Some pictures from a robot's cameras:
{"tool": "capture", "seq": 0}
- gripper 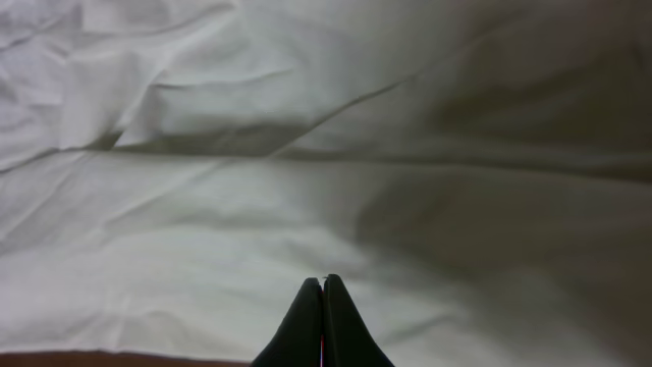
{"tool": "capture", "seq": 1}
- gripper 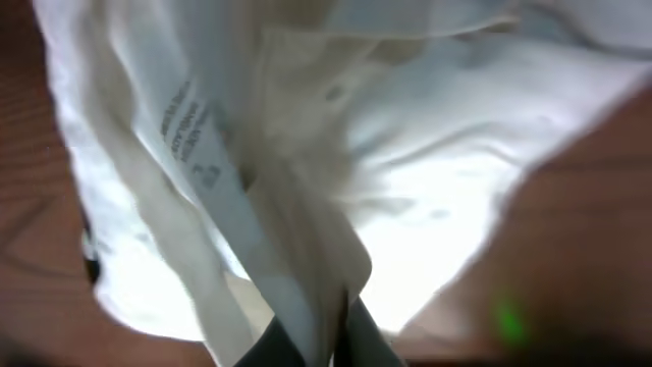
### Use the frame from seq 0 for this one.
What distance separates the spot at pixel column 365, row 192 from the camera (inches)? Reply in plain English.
Around 5.2 inches.

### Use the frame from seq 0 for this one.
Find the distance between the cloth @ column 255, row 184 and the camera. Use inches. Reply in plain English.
Close to 5.9 inches.

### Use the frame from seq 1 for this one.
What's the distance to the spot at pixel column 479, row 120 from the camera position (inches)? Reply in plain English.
It's about 5.3 inches away.

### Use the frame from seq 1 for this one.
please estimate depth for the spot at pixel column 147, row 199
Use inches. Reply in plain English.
The camera is 6.8 inches from the spot at pixel column 147, row 199.

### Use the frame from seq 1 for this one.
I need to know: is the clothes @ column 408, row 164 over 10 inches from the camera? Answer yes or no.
No

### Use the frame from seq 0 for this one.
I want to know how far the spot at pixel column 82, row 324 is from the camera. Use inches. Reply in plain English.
About 7.8 inches from the camera.

